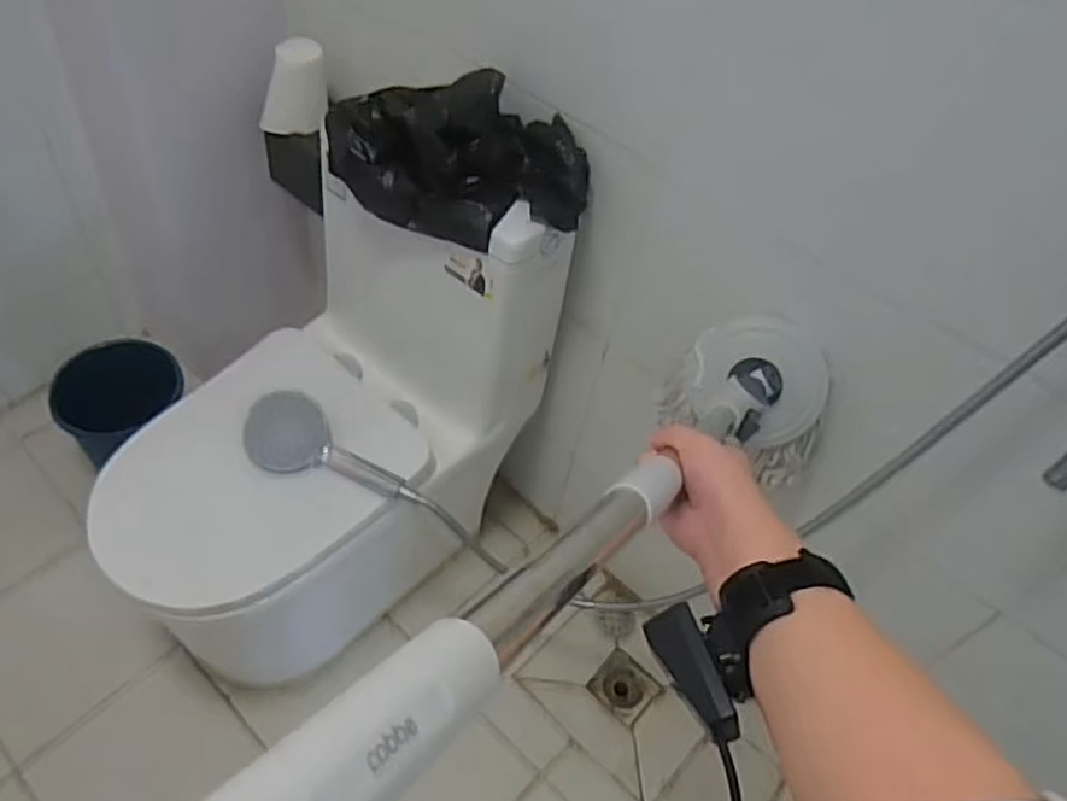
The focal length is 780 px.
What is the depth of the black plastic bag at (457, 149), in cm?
100.8
